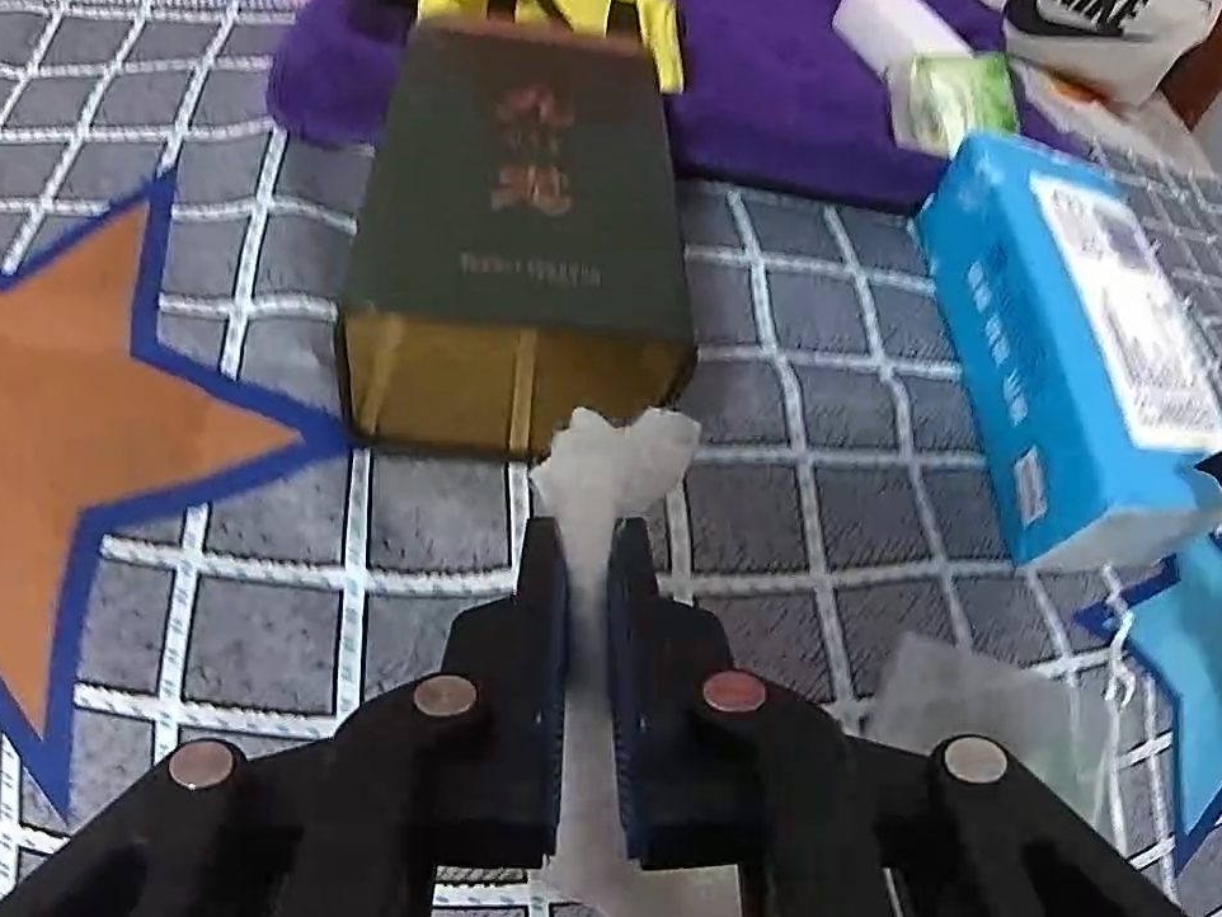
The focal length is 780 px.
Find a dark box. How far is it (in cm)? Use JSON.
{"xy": [517, 238], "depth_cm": 17.4}
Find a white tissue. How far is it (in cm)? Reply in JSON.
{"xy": [612, 460], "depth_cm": 13.1}
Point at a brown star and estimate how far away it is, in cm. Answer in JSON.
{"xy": [22, 377], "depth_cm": 18.6}
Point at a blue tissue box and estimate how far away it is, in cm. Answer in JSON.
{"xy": [1057, 339], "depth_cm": 21.3}
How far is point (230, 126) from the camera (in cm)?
25.8
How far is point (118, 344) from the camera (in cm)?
20.0
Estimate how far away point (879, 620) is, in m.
0.203
